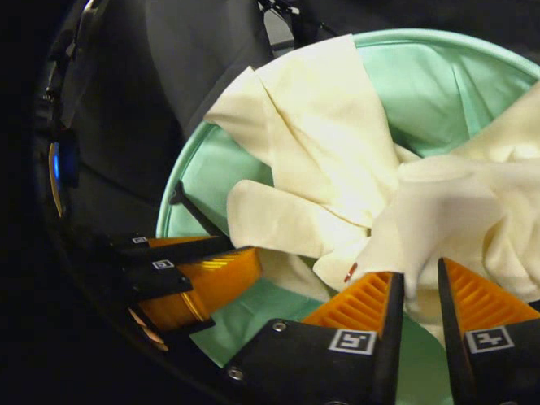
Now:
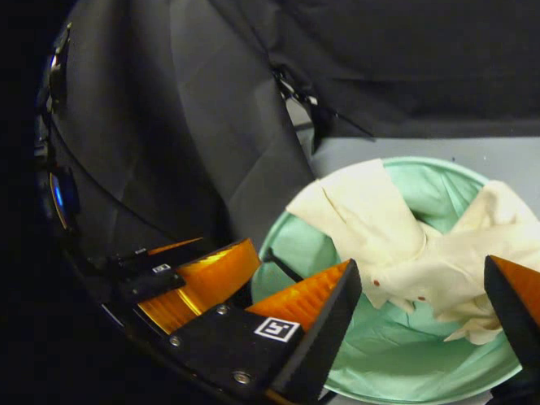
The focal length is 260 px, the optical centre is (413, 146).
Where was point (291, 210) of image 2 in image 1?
[213, 116]
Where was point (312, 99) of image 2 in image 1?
[294, 9]
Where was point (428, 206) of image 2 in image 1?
[421, 120]
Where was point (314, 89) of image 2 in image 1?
[299, 1]
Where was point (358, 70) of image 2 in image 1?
out of view
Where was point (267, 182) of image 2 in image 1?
hidden
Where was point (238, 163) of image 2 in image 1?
[201, 84]
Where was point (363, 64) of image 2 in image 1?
out of view
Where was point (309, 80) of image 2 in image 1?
out of view
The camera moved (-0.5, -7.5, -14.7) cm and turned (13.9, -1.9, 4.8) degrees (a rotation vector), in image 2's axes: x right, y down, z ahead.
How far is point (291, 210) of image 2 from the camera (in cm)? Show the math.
Match in image 1: (213, 116)
Lens distortion: too large to triangulate
Estimated depth ≈ 35.4 cm
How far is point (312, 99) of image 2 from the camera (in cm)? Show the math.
Match in image 1: (294, 9)
Lens distortion: too large to triangulate
Estimated depth ≈ 90.1 cm
